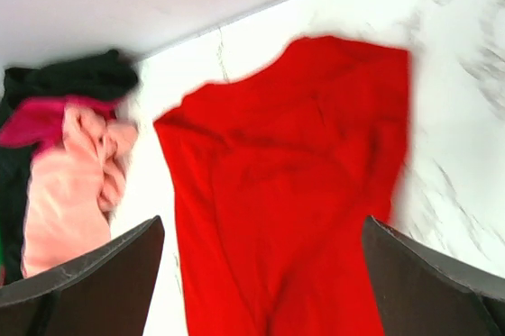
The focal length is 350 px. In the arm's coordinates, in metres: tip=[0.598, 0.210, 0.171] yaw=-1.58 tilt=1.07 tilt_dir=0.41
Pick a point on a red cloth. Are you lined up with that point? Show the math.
Red cloth: pixel (282, 155)
Spot straight below the gripper: (378, 214)
Offset right in the picture ≈ -0.080 m
Offset up in the picture ≈ 0.051 m
Picture right, in the arm's axes = (cos(yaw), sin(yaw)) = (cos(-1.58), sin(-1.58)) = (-0.009, -1.000)
Picture up, in the arm's axes = (-sin(yaw), cos(yaw)) = (1.000, -0.009)
Move = offset right * picture right + offset up * picture up = -0.080 * (-0.009, -1.000) + 0.051 * (1.000, -0.009) = (0.052, 0.080) m
Target = tip + move = (0.598, 0.210) + (0.052, 0.080) = (0.650, 0.290) m
Length of the move = sqrt(0.052^2 + 0.080^2) = 0.095 m
Lined up (within 0.02 m)? 0.095 >= 0.02, so no
